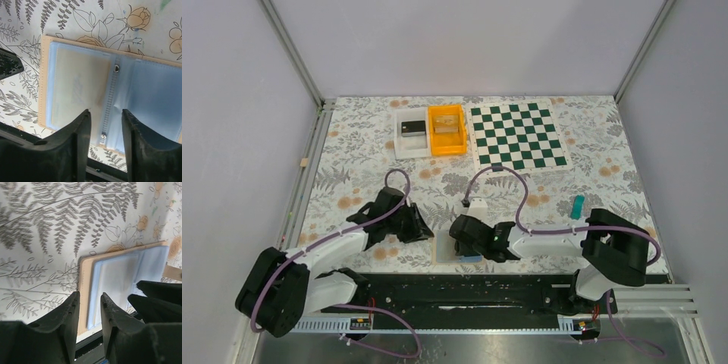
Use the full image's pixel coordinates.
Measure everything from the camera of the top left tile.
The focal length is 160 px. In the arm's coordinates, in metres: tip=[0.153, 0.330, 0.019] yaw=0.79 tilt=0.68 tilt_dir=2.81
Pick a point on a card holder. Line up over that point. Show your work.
Card holder: at (165, 94)
Going straight down, the gripper lands at: (110, 108)
Error right in the image ≈ 0.049 m
Error up in the image ≈ 0.017 m
Image right, in the arm's axes = (cos(yaw), sin(yaw)) = (cos(0.79), sin(0.79)) = (0.704, 0.710)
Image up, in the arm's axes = (-sin(yaw), cos(yaw)) = (-0.710, 0.704)
Move = error right · image right + error up · image up = 0.049 · (0.704, 0.710) + 0.017 · (-0.710, 0.704) = (0.022, 0.047) m
Goal = tip + move = (0.153, 0.330) + (0.022, 0.047) = (0.175, 0.377) m
Distance to move = √(0.022² + 0.047²) = 0.052 m
Lined up before the move (within 0.02 m)? 0.052 ≥ 0.02, so no
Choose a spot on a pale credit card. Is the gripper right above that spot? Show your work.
Pale credit card: at (74, 87)
Going straight down, the gripper lands at: (110, 108)
Error right in the image ≈ -0.040 m
Error up in the image ≈ 0.017 m
Image right, in the arm's axes = (cos(yaw), sin(yaw)) = (cos(0.79), sin(0.79)) = (0.704, 0.710)
Image up, in the arm's axes = (-sin(yaw), cos(yaw)) = (-0.710, 0.704)
Move = error right · image right + error up · image up = -0.040 · (0.704, 0.710) + 0.017 · (-0.710, 0.704) = (-0.040, -0.016) m
Goal = tip + move = (0.153, 0.330) + (-0.040, -0.016) = (0.113, 0.314) m
Distance to move = √((-0.040)² + (-0.016)²) = 0.043 m
Lined up (within 0.02 m)? 0.043 ≥ 0.02, so no
